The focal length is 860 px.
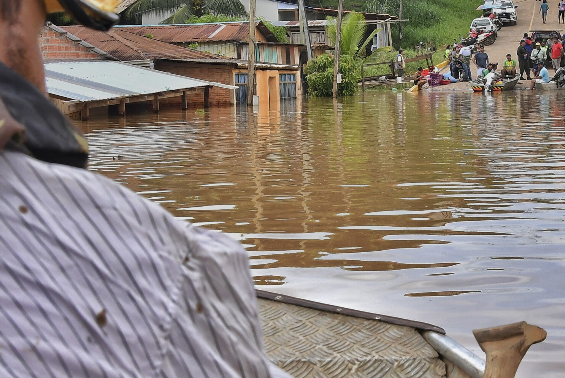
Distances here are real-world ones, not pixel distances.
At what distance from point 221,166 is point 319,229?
13.8 ft

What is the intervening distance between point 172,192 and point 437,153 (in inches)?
172

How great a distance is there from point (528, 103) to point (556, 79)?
739 centimetres

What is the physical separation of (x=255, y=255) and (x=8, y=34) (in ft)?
16.4

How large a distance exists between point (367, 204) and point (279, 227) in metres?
1.20

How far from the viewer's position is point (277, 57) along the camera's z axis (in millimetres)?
36442

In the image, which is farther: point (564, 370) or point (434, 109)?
point (434, 109)

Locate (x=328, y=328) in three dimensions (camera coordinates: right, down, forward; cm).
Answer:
(19, 57, 353)

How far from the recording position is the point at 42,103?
1106 mm

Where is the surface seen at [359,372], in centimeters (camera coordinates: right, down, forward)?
(30, 71, 338)

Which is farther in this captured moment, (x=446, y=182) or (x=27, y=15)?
(x=446, y=182)

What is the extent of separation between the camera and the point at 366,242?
6.38 m

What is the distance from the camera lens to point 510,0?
172ft

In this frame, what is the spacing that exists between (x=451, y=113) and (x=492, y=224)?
1332 centimetres

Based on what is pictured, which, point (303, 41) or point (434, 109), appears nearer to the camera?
point (434, 109)

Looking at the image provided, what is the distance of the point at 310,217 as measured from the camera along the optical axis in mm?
7360

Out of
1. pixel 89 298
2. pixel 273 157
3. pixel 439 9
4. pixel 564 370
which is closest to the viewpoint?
pixel 89 298

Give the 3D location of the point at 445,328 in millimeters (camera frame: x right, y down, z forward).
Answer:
(841, 714, 4456)

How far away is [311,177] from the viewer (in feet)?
31.8

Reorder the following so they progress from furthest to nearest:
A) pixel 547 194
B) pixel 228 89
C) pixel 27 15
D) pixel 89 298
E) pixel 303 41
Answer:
pixel 303 41, pixel 228 89, pixel 547 194, pixel 27 15, pixel 89 298

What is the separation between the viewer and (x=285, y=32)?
38.7 meters

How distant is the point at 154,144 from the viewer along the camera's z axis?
1416 cm

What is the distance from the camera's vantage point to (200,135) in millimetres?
15975
